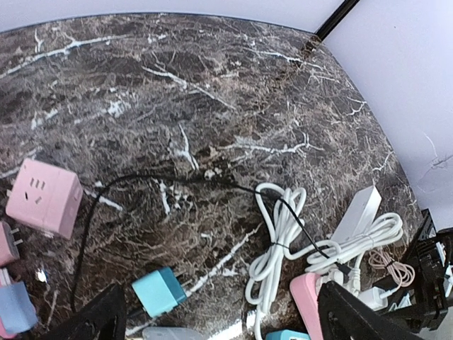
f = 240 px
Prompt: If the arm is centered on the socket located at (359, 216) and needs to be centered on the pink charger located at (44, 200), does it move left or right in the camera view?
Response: left

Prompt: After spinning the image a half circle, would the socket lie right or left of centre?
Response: left

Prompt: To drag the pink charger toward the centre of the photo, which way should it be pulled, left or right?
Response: right

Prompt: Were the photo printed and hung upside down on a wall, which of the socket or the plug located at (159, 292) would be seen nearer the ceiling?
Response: the plug

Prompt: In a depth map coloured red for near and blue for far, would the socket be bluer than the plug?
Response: yes

